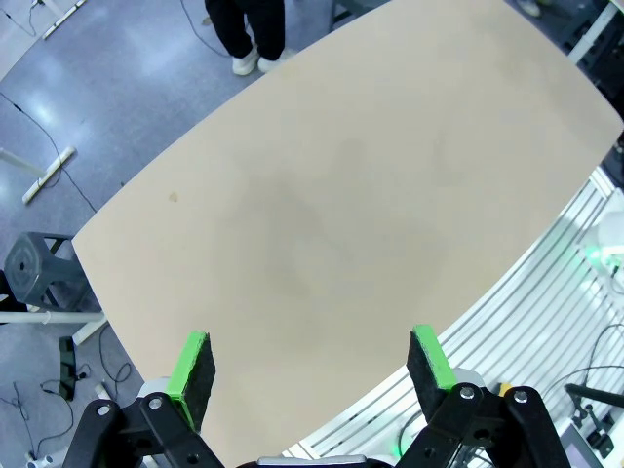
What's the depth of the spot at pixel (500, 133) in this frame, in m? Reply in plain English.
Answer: Somewhere near 0.608 meters.
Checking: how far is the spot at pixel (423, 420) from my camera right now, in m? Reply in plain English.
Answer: Close to 0.650 meters.
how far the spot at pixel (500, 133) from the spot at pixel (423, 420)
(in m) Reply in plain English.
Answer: Looks like 0.606 meters.
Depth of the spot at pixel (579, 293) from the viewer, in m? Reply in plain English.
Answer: I'd estimate 0.659 meters.
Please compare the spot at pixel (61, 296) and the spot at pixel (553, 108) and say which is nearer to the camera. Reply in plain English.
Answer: the spot at pixel (553, 108)
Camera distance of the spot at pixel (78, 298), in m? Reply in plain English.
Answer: 1.541 meters.
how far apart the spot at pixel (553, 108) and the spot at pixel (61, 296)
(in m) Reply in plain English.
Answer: About 2.163 meters apart.
